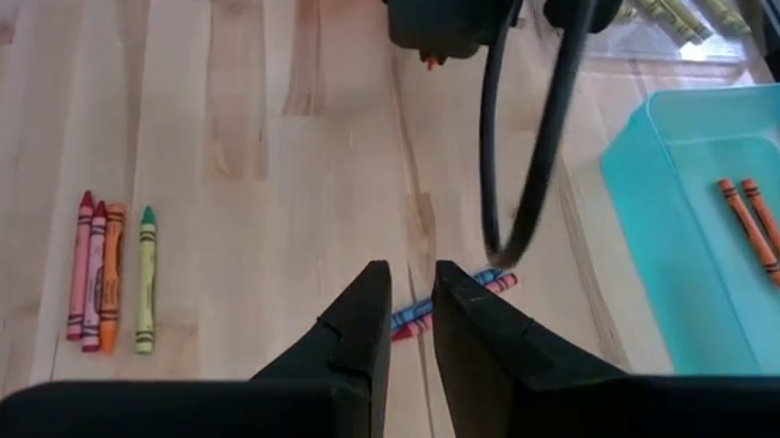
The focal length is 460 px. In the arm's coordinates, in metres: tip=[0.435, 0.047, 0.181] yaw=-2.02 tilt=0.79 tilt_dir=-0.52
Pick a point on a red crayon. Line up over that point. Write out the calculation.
Red crayon: pixel (503, 283)
Spot straight below the gripper: (368, 365)
Offset right in the image ~ 0.088 m
Offset up in the image ~ 0.054 m
Image right, in the arm's axes = (cos(yaw), sin(yaw)) = (cos(-2.02), sin(-2.02)) = (-0.434, -0.901)
Image up, in the arm's axes = (-sin(yaw), cos(yaw)) = (0.901, -0.434)
Move = offset right * image right + offset up * image up = 0.088 * (-0.434, -0.901) + 0.054 * (0.901, -0.434) = (0.010, -0.103) m
Goal = tip + move = (0.435, 0.047) + (0.010, -0.103) = (0.445, -0.056) m
Distance to move = sqrt(0.010**2 + (-0.103)**2) = 0.103 m
Lined up to begin with (within 0.02 m)? 0.103 >= 0.02, so no
